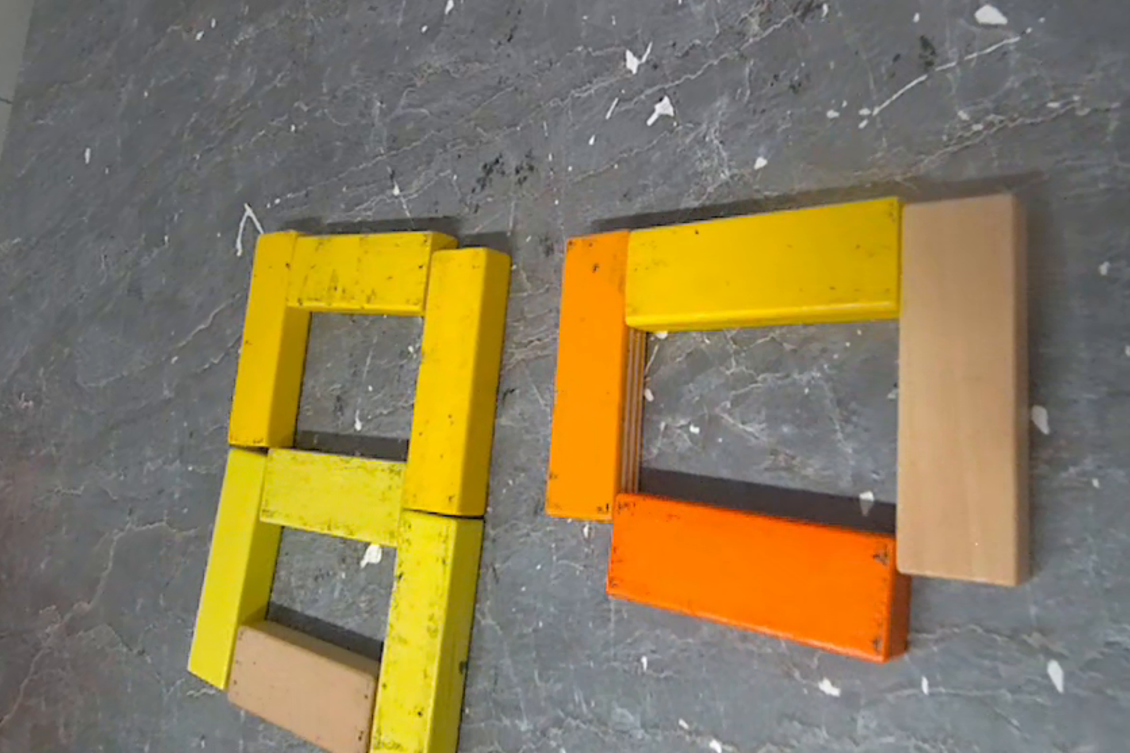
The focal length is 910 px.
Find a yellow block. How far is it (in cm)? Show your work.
Pixel: (780, 268)
Endpoints: (760, 214), (767, 324)
Apparent size = √((767 − 760)² + (324 − 214)²) = 110 px
Actual size ≈ 3.1 cm
Distance = focal length × actual size / apparent size = 910 × 3.1 / 110 = 25.6 cm
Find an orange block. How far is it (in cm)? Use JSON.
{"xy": [780, 577], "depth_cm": 24.6}
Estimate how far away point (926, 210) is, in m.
0.24
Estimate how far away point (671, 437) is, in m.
0.29
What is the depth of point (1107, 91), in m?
0.23
